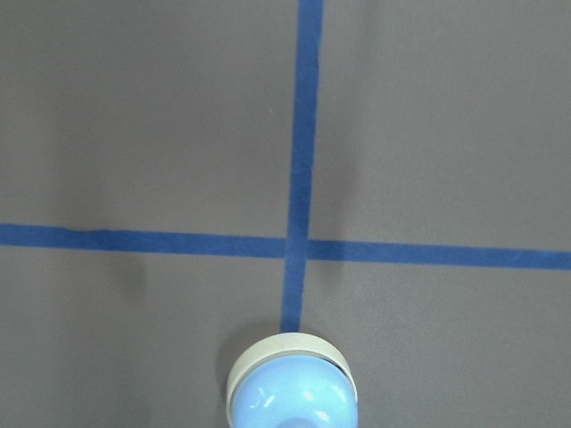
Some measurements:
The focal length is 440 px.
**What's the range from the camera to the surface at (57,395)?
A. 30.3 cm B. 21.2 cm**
B.

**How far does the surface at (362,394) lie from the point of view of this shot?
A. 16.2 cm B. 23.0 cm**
B.

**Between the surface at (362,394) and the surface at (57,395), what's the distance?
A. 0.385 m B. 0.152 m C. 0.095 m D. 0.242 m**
B.

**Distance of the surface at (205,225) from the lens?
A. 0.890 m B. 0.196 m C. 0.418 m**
B.

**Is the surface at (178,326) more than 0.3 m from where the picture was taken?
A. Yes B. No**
B.

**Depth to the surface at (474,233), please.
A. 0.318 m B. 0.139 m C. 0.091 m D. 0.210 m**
D.

